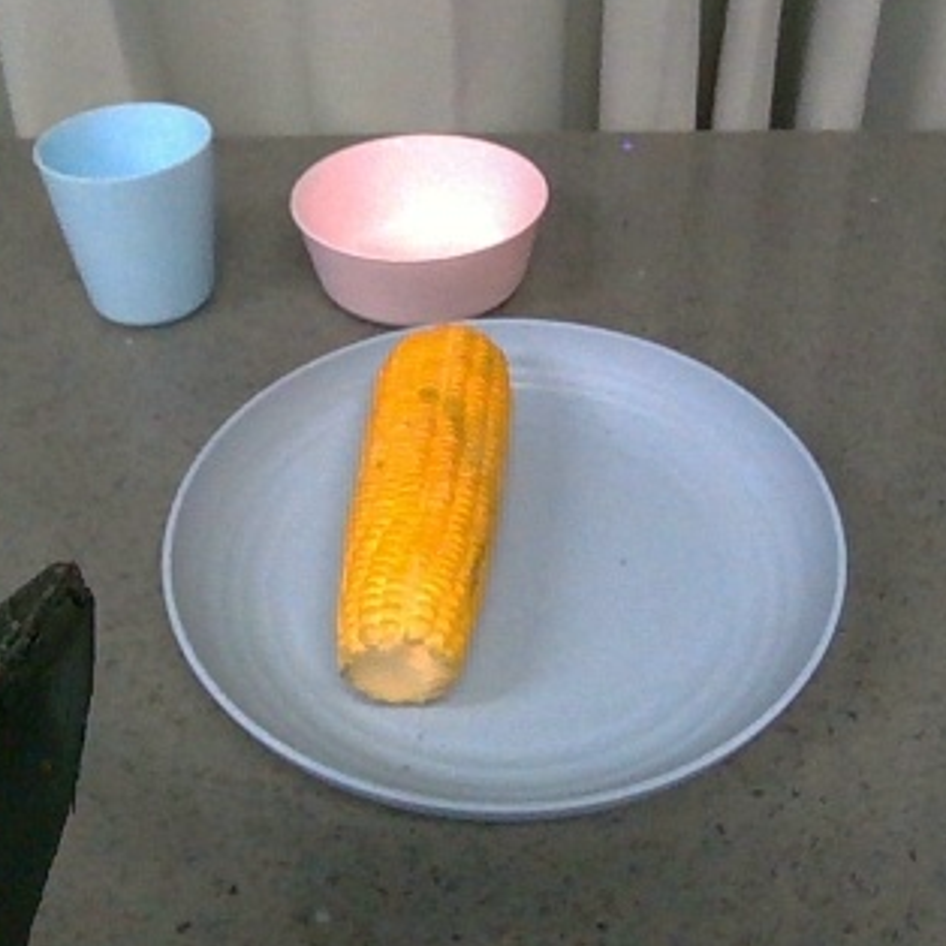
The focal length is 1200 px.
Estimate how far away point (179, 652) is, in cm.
39.2
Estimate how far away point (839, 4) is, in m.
0.671
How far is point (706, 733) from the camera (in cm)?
34.9
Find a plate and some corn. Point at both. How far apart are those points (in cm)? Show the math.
Plate: at (670, 555), depth ≈ 41.8 cm
Corn: at (420, 519), depth ≈ 37.5 cm
Offset in the image plane ≈ 8.7 cm
Depth offset = 41.8 - 37.5 = 4.3 cm
Total distance = sqrt(offset in the image plane^2 + depth offset^2) = sqrt(8.7^2 + 4.3^2) = 9.7 cm
